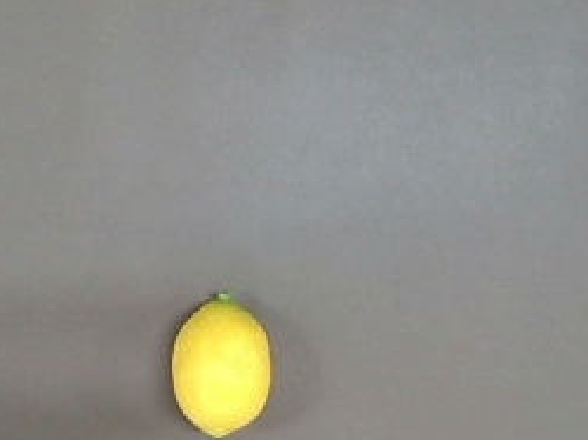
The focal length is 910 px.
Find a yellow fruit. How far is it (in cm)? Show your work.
Pixel: (219, 356)
Endpoints: (181, 408), (263, 327)
Apparent size = √((263 - 181)² + (408 - 327)²) = 115 px
Physical size ≈ 7.6 cm
Distance from the camera = focal length × physical size / apparent size = 910 × 7.6 / 115 = 60.1 cm
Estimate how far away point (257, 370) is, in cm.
59.2
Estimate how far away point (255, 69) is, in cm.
61.2
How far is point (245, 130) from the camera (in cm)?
61.6
